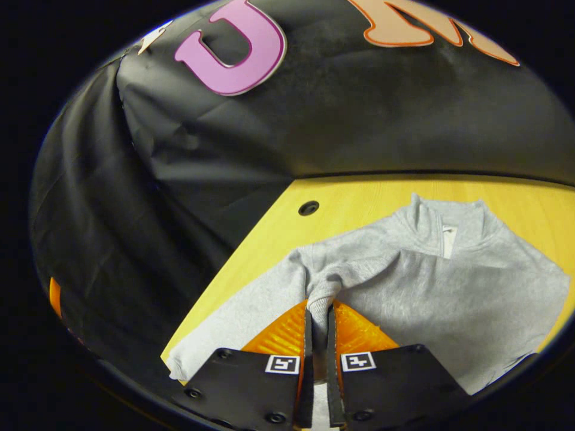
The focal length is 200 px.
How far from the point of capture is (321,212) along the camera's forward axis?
456 mm

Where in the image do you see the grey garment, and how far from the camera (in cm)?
[447, 299], 14.1 cm

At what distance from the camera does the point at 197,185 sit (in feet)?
1.94

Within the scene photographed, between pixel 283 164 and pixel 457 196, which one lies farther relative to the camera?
pixel 283 164

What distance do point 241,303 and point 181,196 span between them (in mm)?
510

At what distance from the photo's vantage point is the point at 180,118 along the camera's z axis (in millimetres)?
420

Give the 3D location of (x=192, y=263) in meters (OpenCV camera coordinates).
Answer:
(-0.442, 0.241, 0.780)

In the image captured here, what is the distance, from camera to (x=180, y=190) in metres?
0.61

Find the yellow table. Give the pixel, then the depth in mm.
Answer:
(351, 203), 425 mm

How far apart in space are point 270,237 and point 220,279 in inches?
7.06

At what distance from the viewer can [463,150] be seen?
240 millimetres

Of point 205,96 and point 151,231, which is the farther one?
point 151,231

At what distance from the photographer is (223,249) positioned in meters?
0.79

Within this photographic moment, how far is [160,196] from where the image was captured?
0.63 meters

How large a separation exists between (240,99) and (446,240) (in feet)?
1.73

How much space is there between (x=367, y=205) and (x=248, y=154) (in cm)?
34.4

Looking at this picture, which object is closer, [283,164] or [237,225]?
[283,164]

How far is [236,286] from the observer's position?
396 millimetres

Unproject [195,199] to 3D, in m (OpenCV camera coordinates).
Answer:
(-0.334, -0.068, 0.636)
